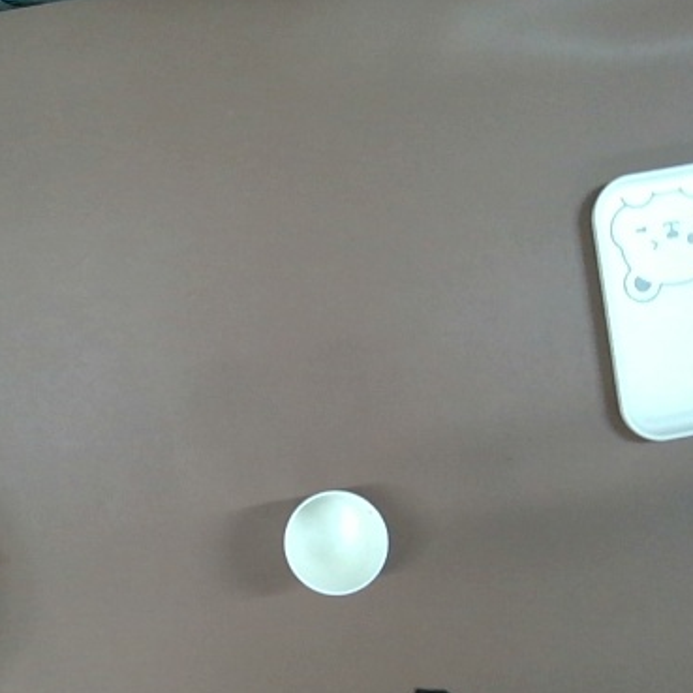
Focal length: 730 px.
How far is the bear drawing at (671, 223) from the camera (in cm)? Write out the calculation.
Physical span ≈ 7.7 cm
Edges: (666, 192), (682, 282)
Span in the image = √((682 - 666)² + (282 - 192)²) = 91 px
Depth = focal length × physical span / span in the image = 730 × 7.7 / 91 = 61.8 cm
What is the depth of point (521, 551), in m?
0.62
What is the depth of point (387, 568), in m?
0.62
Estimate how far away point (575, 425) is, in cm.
61.7
